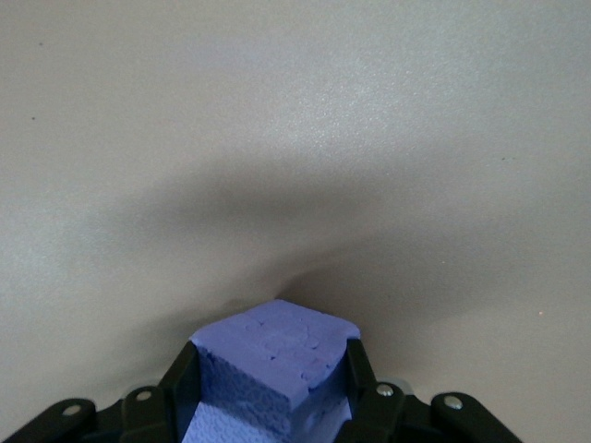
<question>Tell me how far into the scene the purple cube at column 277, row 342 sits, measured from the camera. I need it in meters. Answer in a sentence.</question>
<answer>From where the picture was taken, the purple cube at column 277, row 342 is about 0.149 m away.</answer>
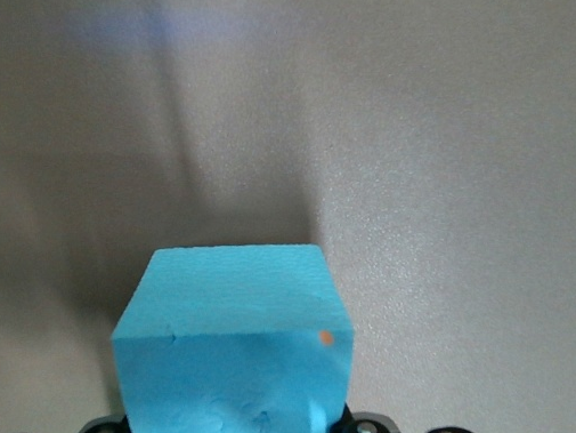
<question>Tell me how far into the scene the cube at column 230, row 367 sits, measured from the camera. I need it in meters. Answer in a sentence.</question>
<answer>From where the picture was taken, the cube at column 230, row 367 is about 0.107 m away.</answer>
